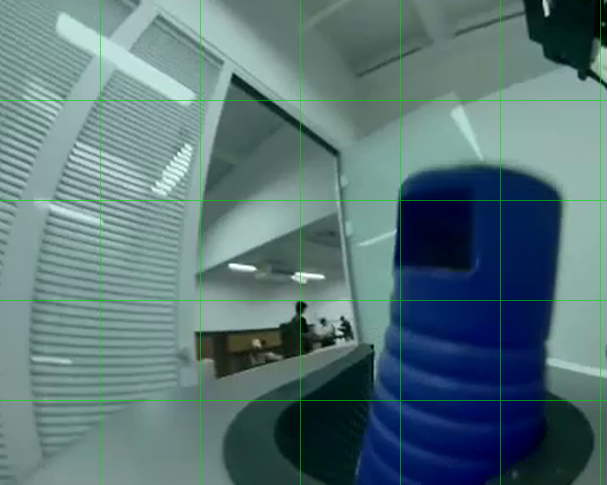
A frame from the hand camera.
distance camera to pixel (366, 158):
1.76 metres
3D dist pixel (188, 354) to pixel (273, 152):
3.32 metres
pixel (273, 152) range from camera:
3.73 metres
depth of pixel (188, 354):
0.85 metres
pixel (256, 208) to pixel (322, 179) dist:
1.19 metres
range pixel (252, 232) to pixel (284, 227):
0.64 metres
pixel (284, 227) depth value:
3.31 metres
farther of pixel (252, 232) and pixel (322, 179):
Pixel (252, 232)
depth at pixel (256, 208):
3.75 metres
